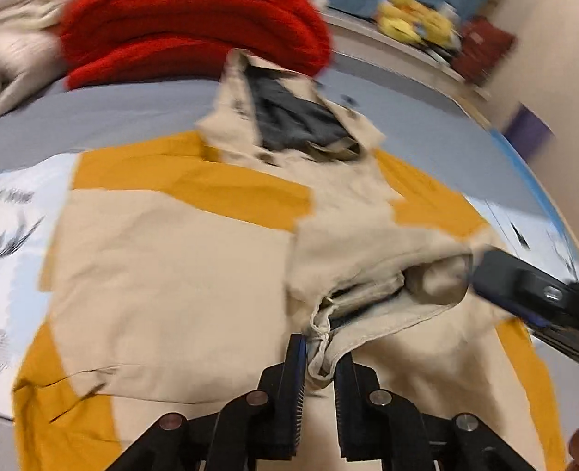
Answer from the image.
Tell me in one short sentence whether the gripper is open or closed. The gripper looks nearly closed, with its fingertips close together on the beige fabric.
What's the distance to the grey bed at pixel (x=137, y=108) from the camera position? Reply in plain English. From where the picture was taken, the grey bed at pixel (x=137, y=108) is about 392 mm away.
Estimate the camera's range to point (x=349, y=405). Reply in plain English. The distance between the camera and point (x=349, y=405) comes out to 71 mm.
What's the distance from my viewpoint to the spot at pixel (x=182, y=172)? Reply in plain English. Measured from the camera, the spot at pixel (x=182, y=172) is 266 mm away.
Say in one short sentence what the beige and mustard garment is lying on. The garment is lying on a grey surface, with a white printed cloth partly under it.
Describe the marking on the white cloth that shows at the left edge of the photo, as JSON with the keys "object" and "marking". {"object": "white cloth", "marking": "dark printed design"}
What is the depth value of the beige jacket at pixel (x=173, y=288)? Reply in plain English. The distance from the camera to the beige jacket at pixel (x=173, y=288) is 216 mm.
